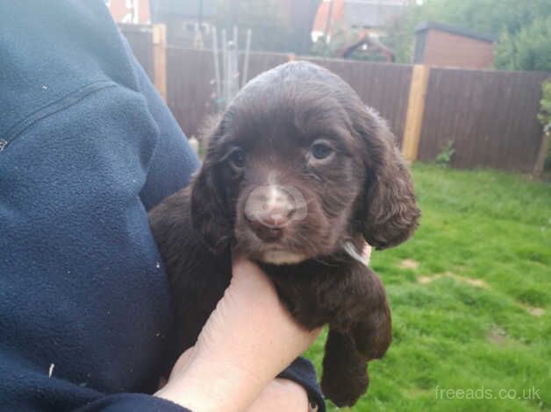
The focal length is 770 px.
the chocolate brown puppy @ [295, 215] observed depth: 47.0cm.
